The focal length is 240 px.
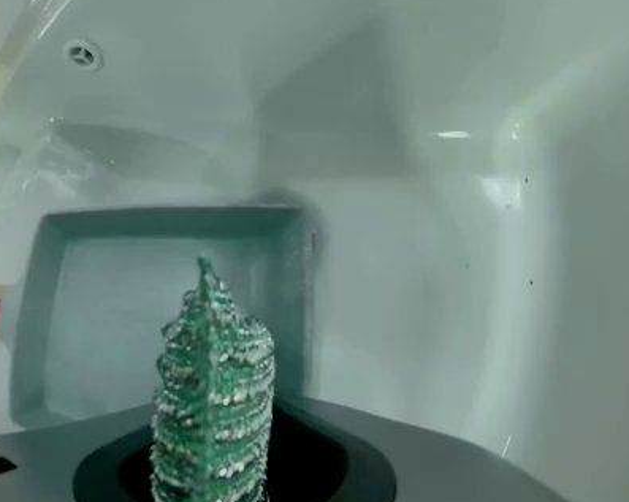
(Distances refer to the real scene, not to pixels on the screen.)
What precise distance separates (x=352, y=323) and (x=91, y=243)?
200mm

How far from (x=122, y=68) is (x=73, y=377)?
8.63 inches

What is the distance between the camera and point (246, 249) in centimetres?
15.9

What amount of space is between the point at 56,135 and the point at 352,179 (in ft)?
0.842

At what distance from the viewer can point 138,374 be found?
0.116 meters

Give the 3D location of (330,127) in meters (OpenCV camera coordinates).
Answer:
(0.012, -0.074, 0.142)

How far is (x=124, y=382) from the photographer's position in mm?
111

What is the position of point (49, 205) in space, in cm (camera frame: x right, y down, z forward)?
(-22.2, -5.0, 12.6)

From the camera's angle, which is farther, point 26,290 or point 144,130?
point 144,130

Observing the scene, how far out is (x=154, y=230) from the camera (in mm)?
146

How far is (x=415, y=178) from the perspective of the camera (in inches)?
5.44

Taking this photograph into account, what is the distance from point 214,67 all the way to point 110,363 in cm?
20.2

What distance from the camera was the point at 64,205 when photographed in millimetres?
136

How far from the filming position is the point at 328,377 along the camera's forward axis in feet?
0.410

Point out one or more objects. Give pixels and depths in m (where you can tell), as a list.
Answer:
- green mesh scrubber (209,415)
- square pale-green pan (162,303): 0.136 m

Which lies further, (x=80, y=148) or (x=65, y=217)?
(x=80, y=148)

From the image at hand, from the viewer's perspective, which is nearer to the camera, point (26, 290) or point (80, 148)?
point (26, 290)

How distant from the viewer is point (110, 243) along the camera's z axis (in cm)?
14.0
